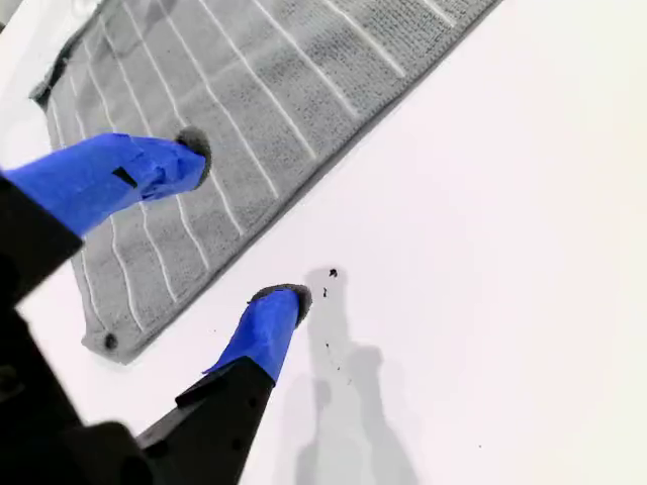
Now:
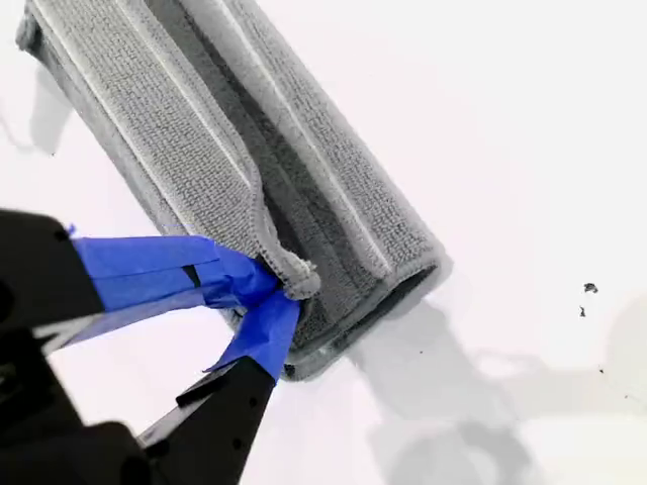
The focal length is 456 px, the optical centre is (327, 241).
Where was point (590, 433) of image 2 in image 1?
[313, 434]
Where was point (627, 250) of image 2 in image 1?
[368, 263]
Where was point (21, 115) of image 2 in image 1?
[18, 141]
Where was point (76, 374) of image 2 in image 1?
out of view
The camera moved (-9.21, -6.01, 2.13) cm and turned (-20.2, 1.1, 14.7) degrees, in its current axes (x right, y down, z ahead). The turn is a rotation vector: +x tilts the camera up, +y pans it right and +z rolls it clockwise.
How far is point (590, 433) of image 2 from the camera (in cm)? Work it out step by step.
Same point in image 1: (313, 434)
Lens distortion: small
With the camera's turn undone = (313, 434) rotated by (20.2, -1.1, -14.7) degrees = (332, 263)
Parallax in x = 332 − 590 = -258 px
Pixels from centre = 332 − 327 = 5 px
Depth = (focal length × move right − pixels from centre × move ahead) ÷ parallax = (456 × (-9.21) − 5 × 2.13) ÷ (-258) = (-4199.76 − 10.65) ÷ (-258) = -4210.41 ÷ (-258) = 16.3 cm
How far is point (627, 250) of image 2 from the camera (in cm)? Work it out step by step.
Same point in image 1: (368, 263)
Lens distortion: small
With the camera's turn undone = (368, 263) rotated by (20.2, -1.1, -14.7) degrees = (344, 89)
Parallax in x = 344 − 627 = -283 px
Pixels from centre = 344 − 327 = 17 px
Depth = (focal length × move right − pixels from centre × move ahead) ÷ parallax = (456 × (-9.21) − 17 × 2.13) ÷ (-283) = (-4199.76 − 36.21) ÷ (-283) = -4235.97 ÷ (-283) = 15.0 cm
